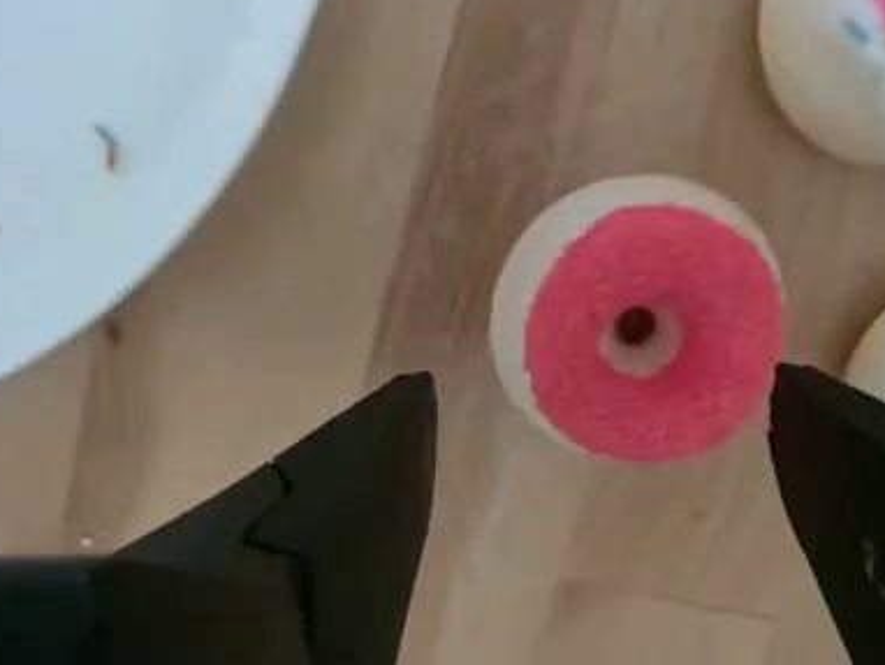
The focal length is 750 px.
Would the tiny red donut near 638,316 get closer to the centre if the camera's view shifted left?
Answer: no
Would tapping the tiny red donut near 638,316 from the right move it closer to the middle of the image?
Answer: yes
